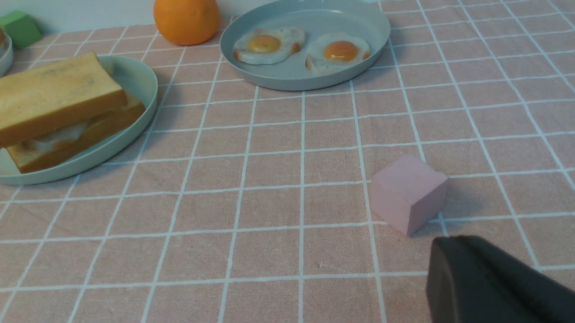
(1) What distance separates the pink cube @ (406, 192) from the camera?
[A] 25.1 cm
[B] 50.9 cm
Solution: A
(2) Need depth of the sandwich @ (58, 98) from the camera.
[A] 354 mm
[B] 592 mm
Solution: A
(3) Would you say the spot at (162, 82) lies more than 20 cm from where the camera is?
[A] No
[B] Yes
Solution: B
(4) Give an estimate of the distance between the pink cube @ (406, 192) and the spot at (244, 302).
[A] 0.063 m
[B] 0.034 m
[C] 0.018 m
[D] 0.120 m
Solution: D
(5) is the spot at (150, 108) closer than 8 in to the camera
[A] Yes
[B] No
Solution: B
